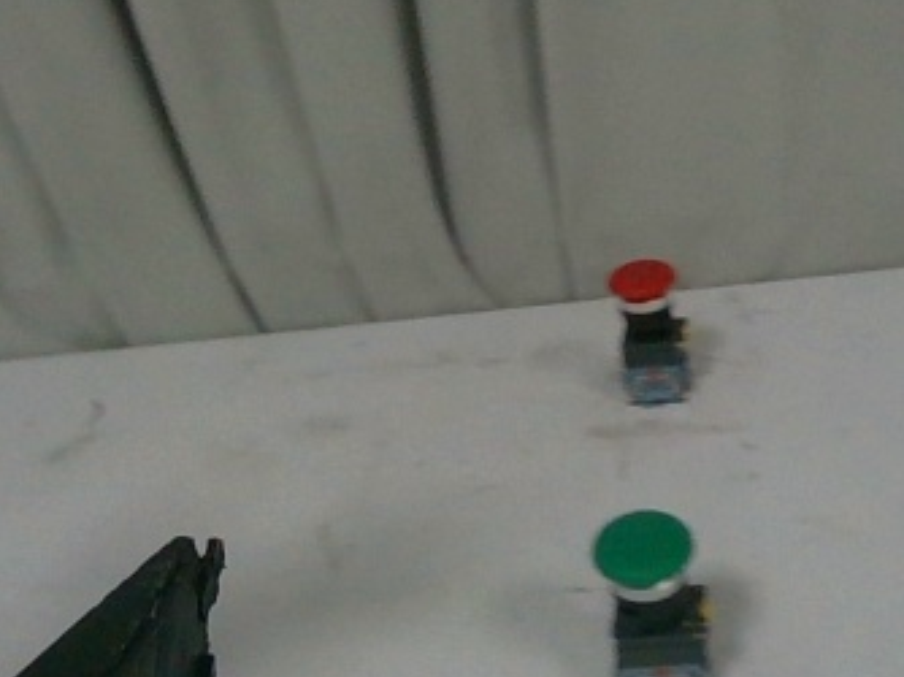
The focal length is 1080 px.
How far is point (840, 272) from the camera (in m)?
0.679
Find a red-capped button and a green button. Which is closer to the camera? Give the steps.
Red-capped button: pixel (640, 280), depth ~ 57.4 cm
Green button: pixel (640, 545), depth ~ 40.1 cm
Comparison: 40.1 < 57.4
Answer: green button
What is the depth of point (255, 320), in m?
0.758
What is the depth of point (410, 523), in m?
0.557
